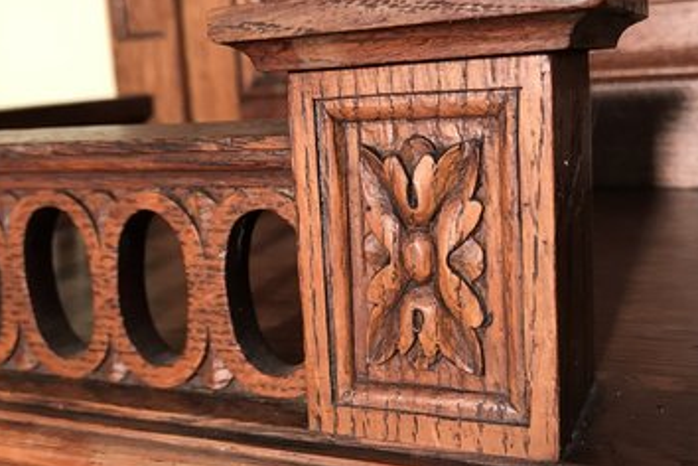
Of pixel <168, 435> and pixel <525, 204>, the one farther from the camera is pixel <168, 435>.
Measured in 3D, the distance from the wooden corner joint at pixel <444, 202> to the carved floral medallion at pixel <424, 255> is 1.3 cm.
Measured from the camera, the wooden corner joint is 33.0 cm away.
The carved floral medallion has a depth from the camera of 33.3 cm.
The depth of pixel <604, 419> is 34.6 cm.
